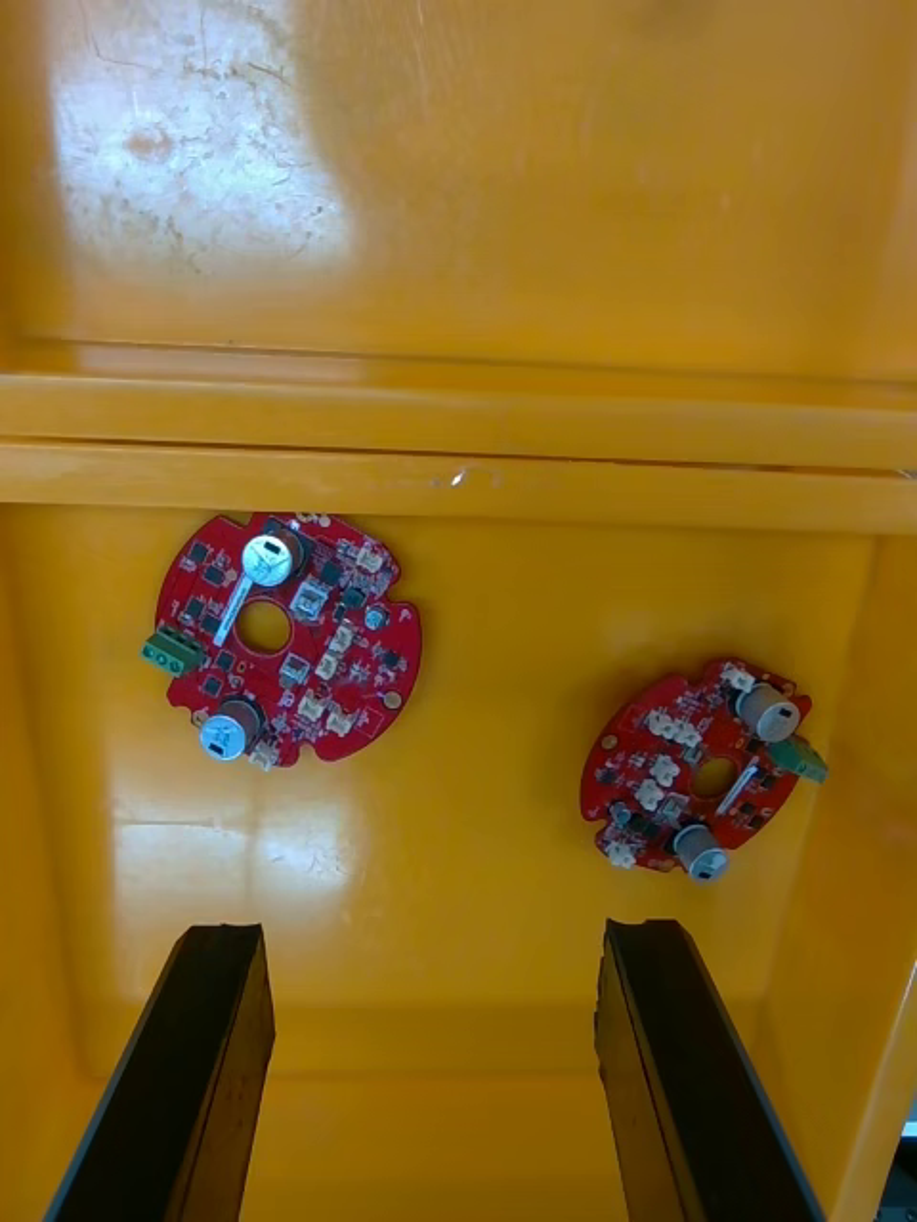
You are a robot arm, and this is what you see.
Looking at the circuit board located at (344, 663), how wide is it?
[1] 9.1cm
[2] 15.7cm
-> 1
